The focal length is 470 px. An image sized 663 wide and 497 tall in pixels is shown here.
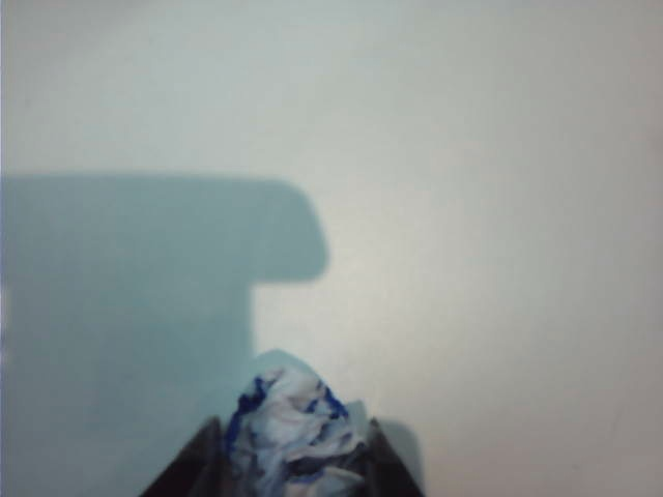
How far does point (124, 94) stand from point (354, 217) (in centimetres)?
6.1

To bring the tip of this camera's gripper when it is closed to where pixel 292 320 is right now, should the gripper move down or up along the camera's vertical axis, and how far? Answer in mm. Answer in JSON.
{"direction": "up", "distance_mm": 21}

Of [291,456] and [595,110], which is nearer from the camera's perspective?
[291,456]

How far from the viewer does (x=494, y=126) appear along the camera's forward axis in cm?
12.0

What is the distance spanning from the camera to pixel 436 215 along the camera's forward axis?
11.8cm

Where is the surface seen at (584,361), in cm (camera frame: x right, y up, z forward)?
(6.3, -2.9, 12.1)

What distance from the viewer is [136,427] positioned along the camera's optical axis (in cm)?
10.8

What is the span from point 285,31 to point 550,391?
111 mm

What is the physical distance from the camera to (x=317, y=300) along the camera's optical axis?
0.113 m

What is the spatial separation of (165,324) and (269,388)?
0.094 ft

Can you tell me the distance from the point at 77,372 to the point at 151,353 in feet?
0.054

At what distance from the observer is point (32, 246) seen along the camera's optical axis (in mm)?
106

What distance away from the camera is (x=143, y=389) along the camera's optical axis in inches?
4.25

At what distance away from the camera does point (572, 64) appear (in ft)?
0.405

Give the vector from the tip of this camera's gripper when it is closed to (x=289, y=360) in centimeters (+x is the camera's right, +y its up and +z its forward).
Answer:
(-0.3, 1.1, 1.7)

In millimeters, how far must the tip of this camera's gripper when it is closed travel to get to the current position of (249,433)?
10

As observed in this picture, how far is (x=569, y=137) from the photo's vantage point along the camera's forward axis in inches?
4.83

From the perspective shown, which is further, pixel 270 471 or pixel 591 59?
pixel 591 59

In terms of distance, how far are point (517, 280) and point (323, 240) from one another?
5.0 centimetres

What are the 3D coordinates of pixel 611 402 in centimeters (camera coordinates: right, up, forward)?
(7.0, -3.9, 12.2)

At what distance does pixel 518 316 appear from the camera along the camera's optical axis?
119mm

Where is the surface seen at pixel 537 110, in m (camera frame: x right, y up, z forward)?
(0.051, 0.036, 0.122)

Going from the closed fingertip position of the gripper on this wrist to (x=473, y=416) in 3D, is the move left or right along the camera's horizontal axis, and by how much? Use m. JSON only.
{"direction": "right", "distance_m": 0.042}
